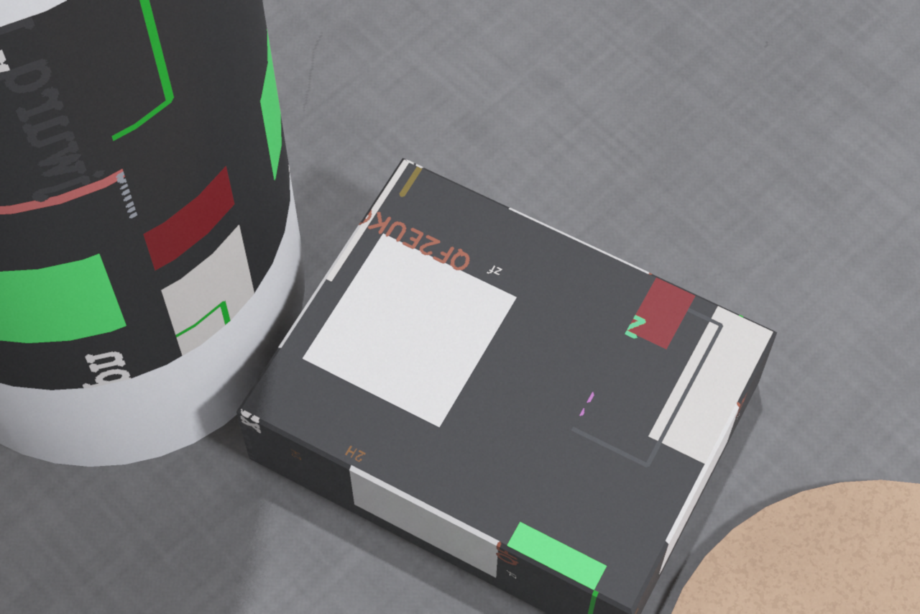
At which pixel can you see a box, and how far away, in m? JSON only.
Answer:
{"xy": [506, 397], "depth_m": 0.357}

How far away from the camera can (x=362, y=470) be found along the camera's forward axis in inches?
13.78

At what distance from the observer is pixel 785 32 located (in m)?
0.432

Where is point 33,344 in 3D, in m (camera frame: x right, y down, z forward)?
(-0.079, 0.007, 0.325)

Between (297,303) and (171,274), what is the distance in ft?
0.236

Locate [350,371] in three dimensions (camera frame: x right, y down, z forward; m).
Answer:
(-0.023, 0.013, 0.360)

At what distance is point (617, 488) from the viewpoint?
34.8 centimetres

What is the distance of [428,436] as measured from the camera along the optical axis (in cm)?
35.3

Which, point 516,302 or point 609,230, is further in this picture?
point 609,230

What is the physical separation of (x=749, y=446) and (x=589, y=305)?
1.94 inches

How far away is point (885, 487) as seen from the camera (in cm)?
37.3

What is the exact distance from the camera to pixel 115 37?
10.13 inches

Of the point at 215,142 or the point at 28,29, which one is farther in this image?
the point at 215,142

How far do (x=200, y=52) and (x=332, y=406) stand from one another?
10.0 centimetres

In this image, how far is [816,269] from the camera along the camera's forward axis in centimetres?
40.1

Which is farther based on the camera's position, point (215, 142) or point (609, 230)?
point (609, 230)

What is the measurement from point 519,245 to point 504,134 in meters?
0.053

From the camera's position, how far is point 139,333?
331 mm
